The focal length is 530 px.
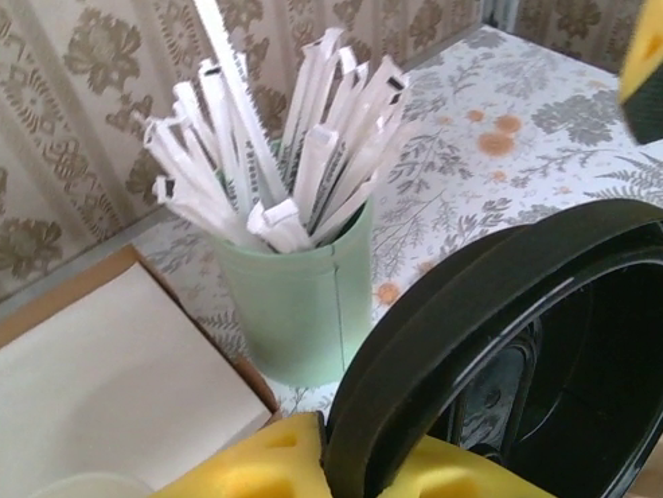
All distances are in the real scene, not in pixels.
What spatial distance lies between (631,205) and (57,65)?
46.1 cm

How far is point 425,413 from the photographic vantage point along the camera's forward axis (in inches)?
2.58

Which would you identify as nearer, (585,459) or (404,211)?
(585,459)

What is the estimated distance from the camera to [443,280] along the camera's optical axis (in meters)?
0.082

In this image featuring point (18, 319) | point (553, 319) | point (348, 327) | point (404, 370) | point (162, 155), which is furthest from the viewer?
point (18, 319)

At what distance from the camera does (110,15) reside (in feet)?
1.432

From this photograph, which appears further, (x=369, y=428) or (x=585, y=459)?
(x=585, y=459)

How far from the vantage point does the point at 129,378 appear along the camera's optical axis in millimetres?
377

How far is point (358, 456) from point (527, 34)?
0.865 meters

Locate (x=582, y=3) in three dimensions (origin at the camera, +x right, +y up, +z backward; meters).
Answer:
(0.343, 0.334, -0.707)

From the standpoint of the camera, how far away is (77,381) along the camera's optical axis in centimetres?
37.9

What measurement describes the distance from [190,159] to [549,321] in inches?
8.71

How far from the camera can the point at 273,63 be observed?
58.0cm

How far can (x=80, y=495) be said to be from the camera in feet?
0.706

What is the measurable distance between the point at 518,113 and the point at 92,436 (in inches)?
21.38

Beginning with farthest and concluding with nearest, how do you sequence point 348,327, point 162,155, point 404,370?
point 348,327, point 162,155, point 404,370

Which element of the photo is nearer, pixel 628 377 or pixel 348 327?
pixel 628 377

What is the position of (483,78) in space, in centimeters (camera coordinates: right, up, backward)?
(19.3, 21.6, -66.4)

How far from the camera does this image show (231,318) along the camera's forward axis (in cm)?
45.1

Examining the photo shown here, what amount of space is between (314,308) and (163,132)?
0.134m

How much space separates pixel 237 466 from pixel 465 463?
0.032 m

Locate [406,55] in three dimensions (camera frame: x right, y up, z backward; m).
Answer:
(0.105, 0.269, -0.731)

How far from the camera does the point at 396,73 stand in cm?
27.7
